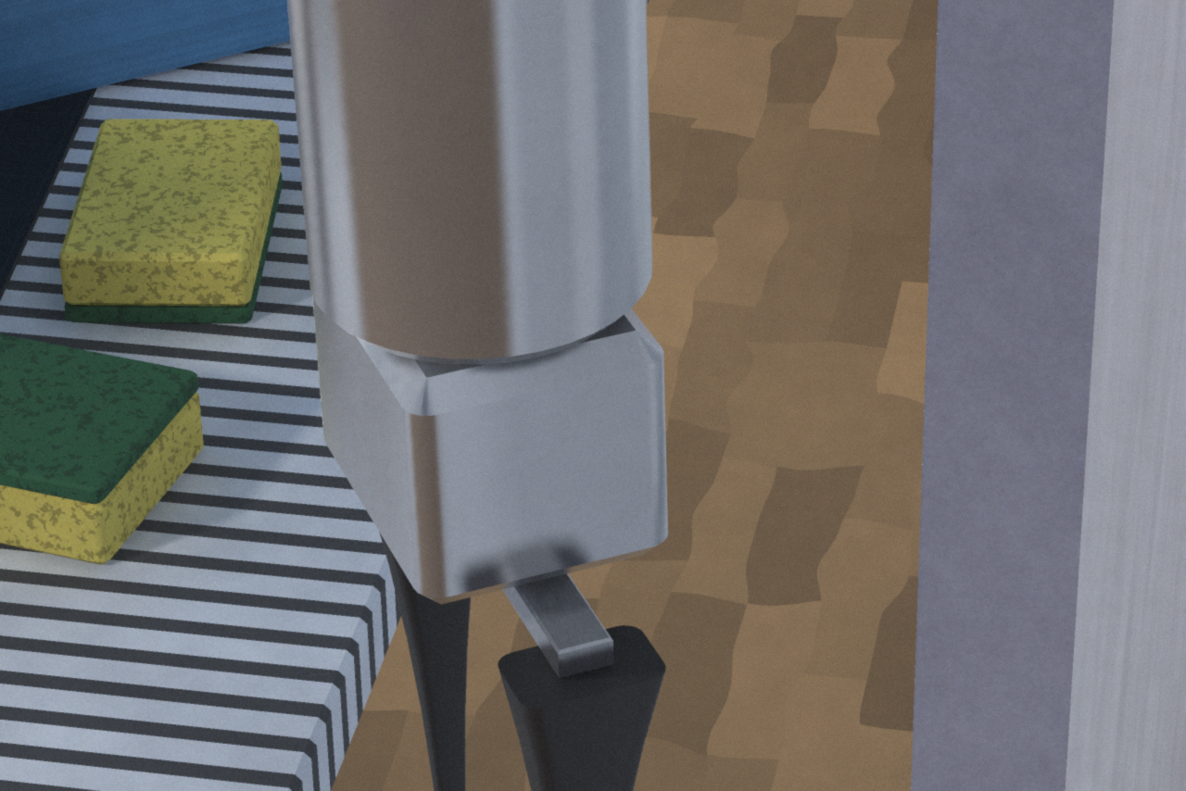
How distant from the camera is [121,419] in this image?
1132 millimetres

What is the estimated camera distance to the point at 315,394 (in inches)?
47.01

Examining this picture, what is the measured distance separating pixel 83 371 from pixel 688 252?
1.710 meters

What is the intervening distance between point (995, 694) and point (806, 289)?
2.311m

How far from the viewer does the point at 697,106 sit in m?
3.038

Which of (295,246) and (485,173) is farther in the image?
(295,246)

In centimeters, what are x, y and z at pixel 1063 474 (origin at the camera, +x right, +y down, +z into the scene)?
(5.8, 1.0, 47.3)

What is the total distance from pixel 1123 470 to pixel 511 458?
107mm

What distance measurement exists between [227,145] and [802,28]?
6.255 feet

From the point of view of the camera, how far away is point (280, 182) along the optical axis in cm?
129.8

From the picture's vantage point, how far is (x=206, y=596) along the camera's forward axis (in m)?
1.104

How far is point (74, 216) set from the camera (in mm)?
1240

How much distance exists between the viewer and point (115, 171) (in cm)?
126.3

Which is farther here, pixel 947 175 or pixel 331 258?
pixel 331 258

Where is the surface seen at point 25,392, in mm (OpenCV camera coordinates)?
(-169, -1, 1146)

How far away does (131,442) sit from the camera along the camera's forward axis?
112.2 centimetres

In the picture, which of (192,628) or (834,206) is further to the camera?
(834,206)

